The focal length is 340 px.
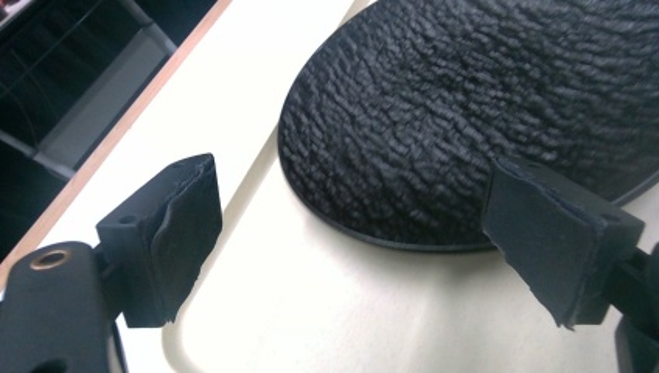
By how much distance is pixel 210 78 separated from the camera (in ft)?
1.239

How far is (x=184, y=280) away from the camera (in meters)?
0.079

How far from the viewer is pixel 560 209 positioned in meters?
0.072

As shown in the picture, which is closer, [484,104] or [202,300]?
[484,104]

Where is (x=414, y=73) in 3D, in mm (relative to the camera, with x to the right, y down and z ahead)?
(50, -67, 199)

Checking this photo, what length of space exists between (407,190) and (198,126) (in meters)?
0.244

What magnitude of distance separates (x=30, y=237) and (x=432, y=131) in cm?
44.0

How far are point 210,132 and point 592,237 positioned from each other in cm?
29.9

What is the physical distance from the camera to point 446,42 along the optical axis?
0.197 metres

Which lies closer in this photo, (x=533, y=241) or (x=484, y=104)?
(x=533, y=241)

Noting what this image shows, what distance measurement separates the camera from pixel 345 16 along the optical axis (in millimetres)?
299

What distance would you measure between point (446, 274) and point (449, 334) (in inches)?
1.00

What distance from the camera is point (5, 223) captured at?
1176mm

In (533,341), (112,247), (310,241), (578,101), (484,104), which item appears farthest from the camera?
(310,241)

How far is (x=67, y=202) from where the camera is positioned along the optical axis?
0.372 m

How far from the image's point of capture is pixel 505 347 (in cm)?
12.7

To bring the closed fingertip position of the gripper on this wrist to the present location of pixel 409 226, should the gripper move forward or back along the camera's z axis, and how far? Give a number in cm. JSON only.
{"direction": "forward", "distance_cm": 3.8}

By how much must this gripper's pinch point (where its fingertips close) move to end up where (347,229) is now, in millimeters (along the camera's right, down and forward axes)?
(4, 24, 49)

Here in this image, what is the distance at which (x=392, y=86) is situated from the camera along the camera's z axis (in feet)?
0.660

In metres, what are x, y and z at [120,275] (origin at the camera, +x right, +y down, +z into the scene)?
(-0.043, 0.018, 0.068)

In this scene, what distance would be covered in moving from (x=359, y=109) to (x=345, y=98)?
0.015 meters

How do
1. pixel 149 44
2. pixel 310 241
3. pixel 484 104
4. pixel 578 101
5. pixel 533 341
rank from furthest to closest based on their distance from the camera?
pixel 149 44 > pixel 310 241 > pixel 484 104 > pixel 578 101 > pixel 533 341

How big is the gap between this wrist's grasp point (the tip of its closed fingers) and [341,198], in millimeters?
63

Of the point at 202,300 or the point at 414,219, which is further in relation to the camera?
the point at 202,300

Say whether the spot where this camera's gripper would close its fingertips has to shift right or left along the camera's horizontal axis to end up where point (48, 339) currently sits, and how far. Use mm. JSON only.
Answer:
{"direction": "left", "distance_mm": 46}

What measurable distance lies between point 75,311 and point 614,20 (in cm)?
22.6

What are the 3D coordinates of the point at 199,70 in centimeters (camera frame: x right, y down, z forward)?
(-15.6, -13.9, 40.3)
